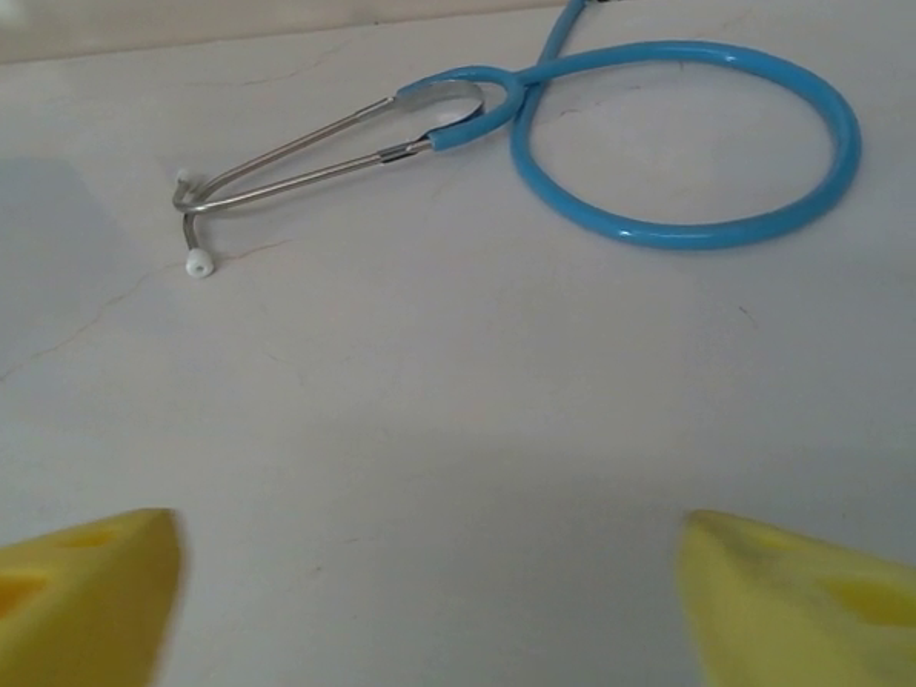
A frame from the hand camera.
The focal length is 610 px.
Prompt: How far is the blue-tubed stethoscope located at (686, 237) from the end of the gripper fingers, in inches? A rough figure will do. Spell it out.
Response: Seven inches.

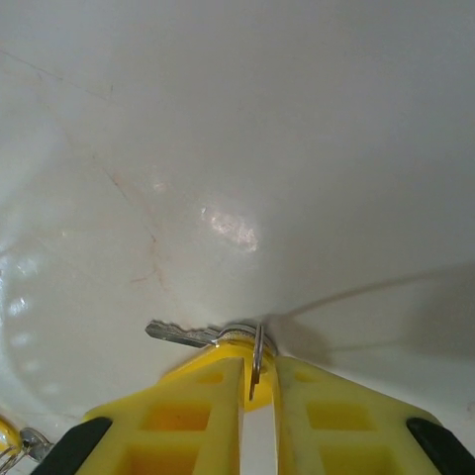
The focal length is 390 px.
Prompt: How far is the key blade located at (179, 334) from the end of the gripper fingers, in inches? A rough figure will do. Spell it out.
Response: One inch.

